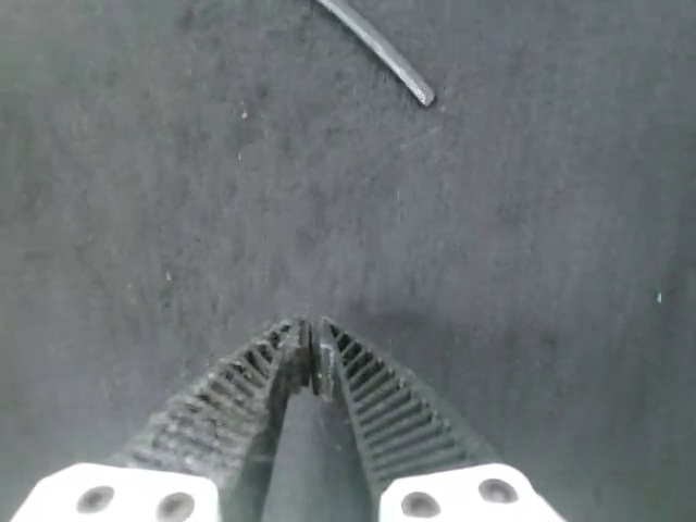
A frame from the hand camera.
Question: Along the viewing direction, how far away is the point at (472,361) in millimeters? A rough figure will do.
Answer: 132

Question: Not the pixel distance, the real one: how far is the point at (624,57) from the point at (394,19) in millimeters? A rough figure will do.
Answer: 66

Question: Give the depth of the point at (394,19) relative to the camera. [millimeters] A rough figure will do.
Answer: 145

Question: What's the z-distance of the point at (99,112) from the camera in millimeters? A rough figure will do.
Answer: 148

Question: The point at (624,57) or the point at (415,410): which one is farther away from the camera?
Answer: point at (624,57)

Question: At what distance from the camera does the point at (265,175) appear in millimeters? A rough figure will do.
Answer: 143

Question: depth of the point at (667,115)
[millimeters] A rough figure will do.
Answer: 136

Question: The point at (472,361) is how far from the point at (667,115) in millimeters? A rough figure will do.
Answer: 86

